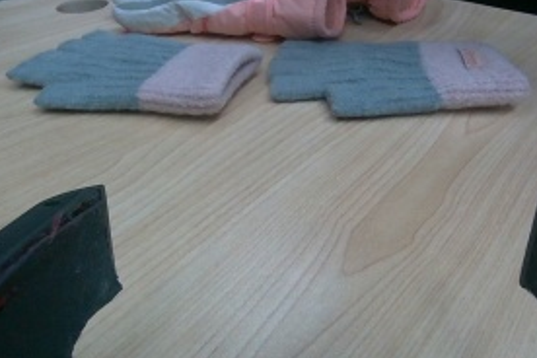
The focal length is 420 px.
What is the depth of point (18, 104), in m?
0.265
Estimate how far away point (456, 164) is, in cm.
21.3
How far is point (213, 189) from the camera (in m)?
0.199
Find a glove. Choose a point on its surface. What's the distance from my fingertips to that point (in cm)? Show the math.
Where the fingertips would meet: pixel (314, 217), depth ≈ 11.4 cm
Glove: pixel (107, 72), depth ≈ 27.3 cm
Ahead = object depth − fingertip depth = 27.3 − 11.4 = 15.9 cm
Right of the fingertips ≈ -12.0 cm
Down from the fingertips ≈ -8.3 cm
Distance = √(ahead² + right² + down²) = √(15.9² + (-12.0)² + (-8.3)²) = 21.6 cm
